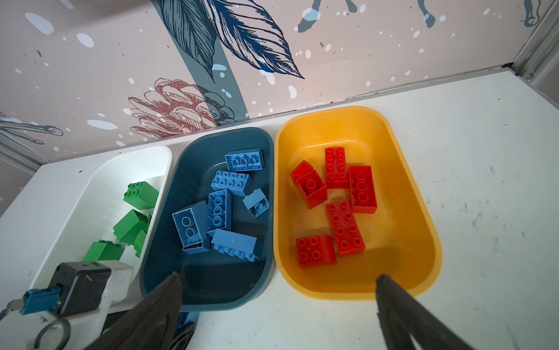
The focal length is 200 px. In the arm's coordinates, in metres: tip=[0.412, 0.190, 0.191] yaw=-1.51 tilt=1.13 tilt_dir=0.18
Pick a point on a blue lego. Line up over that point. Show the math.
Blue lego: at (233, 181)
Going straight down, the gripper lands at: (313, 312)
Gap right in the picture ≈ -0.111 m
Gap up in the picture ≈ 0.173 m
Picture right, in the arm's axes = (cos(yaw), sin(yaw)) = (cos(-1.51), sin(-1.51)) = (0.061, -0.998)
Picture up, in the arm's axes = (-sin(yaw), cos(yaw)) = (0.998, 0.061)
Move = gap right · picture right + gap up · picture up = -0.111 · (0.061, -0.998) + 0.173 · (0.998, 0.061) = (0.166, 0.121) m
Goal = tip + move = (0.412, 0.190) + (0.166, 0.121) = (0.578, 0.311) m
Length of the move = √(0.166² + 0.121²) = 0.205 m
Lined up to begin with (within 0.02 m)? 0.205 ≥ 0.02, so no
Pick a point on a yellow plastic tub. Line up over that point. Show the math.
Yellow plastic tub: at (402, 253)
Going straight down, the gripper lands at: (313, 312)
Gap right in the picture ≈ 0.115 m
Gap up in the picture ≈ 0.052 m
Picture right, in the arm's axes = (cos(yaw), sin(yaw)) = (cos(-1.51), sin(-1.51)) = (0.061, -0.998)
Picture up, in the arm's axes = (-sin(yaw), cos(yaw)) = (0.998, 0.061)
Move = gap right · picture right + gap up · picture up = 0.115 · (0.061, -0.998) + 0.052 · (0.998, 0.061) = (0.059, -0.112) m
Goal = tip + move = (0.412, 0.190) + (0.059, -0.112) = (0.471, 0.078) m
Length of the move = √(0.059² + (-0.112)²) = 0.127 m
Lined up to begin with (within 0.02 m)? 0.127 ≥ 0.02, so no
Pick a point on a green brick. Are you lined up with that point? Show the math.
Green brick: at (103, 249)
Going straight down, the gripper lands at: (313, 312)
Gap right in the picture ≈ -0.308 m
Gap up in the picture ≈ 0.079 m
Picture right, in the arm's axes = (cos(yaw), sin(yaw)) = (cos(-1.51), sin(-1.51)) = (0.061, -0.998)
Picture up, in the arm's axes = (-sin(yaw), cos(yaw)) = (0.998, 0.061)
Move = gap right · picture right + gap up · picture up = -0.308 · (0.061, -0.998) + 0.079 · (0.998, 0.061) = (0.060, 0.312) m
Goal = tip + move = (0.412, 0.190) + (0.060, 0.312) = (0.472, 0.502) m
Length of the move = √(0.060² + 0.312²) = 0.318 m
Lined up (within 0.02 m)? 0.318 ≥ 0.02, so no
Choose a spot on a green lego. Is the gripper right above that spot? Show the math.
Green lego: at (140, 196)
Going straight down, the gripper lands at: (313, 312)
Gap right in the picture ≈ -0.273 m
Gap up in the picture ≈ 0.159 m
Picture right, in the arm's axes = (cos(yaw), sin(yaw)) = (cos(-1.51), sin(-1.51)) = (0.061, -0.998)
Picture up, in the arm's axes = (-sin(yaw), cos(yaw)) = (0.998, 0.061)
Move = gap right · picture right + gap up · picture up = -0.273 · (0.061, -0.998) + 0.159 · (0.998, 0.061) = (0.142, 0.282) m
Goal = tip + move = (0.412, 0.190) + (0.142, 0.282) = (0.554, 0.472) m
Length of the move = √(0.142² + 0.282²) = 0.316 m
Lined up (within 0.02 m)? 0.316 ≥ 0.02, so no
